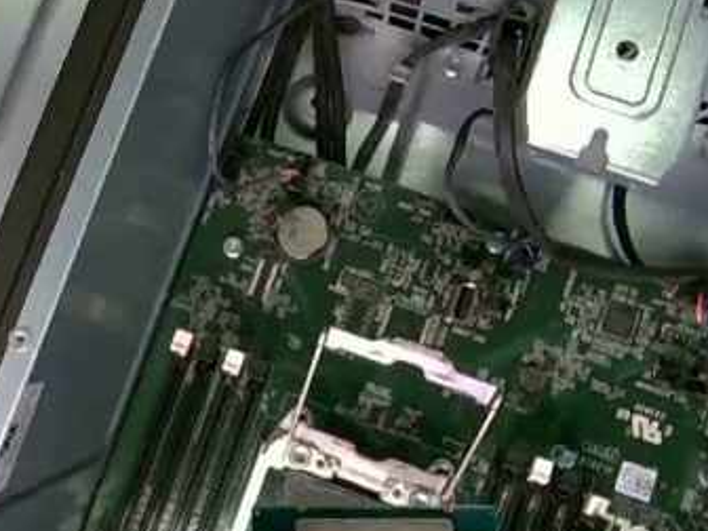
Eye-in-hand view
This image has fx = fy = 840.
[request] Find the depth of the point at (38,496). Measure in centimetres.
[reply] 24.9 centimetres.
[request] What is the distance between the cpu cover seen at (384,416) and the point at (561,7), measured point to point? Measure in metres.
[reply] 0.159 metres.
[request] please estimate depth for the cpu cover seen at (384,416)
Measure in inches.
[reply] 12.6 inches.
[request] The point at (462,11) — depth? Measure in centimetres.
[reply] 30.1 centimetres.
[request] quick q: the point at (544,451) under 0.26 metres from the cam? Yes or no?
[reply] No.
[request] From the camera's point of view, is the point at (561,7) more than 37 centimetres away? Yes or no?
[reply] No.
